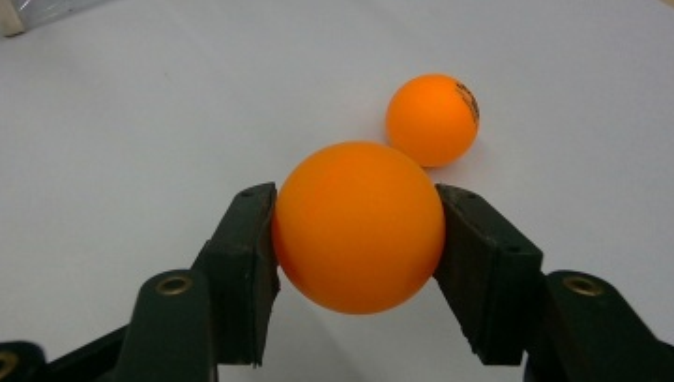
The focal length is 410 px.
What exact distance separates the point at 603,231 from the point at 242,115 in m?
0.174

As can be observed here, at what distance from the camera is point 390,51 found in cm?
22.9

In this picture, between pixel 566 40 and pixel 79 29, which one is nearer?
pixel 79 29

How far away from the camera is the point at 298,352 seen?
145 millimetres

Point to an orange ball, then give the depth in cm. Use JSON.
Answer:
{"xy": [356, 227], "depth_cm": 6.6}

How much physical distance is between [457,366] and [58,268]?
6.05 inches

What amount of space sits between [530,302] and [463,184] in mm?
122

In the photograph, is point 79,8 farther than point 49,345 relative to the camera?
Yes

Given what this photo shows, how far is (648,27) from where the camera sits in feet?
0.867

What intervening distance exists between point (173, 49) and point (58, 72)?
56mm

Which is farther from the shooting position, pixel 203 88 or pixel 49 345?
pixel 203 88

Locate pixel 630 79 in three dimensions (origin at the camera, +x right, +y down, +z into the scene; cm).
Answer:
(16.7, -6.4, 23.8)

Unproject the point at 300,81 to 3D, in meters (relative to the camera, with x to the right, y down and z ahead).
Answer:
(-0.019, -0.057, 0.210)

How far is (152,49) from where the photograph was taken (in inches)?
8.28

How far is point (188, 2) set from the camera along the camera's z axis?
23.1 cm

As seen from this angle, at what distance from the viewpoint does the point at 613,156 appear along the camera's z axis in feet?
0.682

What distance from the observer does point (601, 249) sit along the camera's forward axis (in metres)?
0.181

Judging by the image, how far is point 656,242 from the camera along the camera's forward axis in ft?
0.610
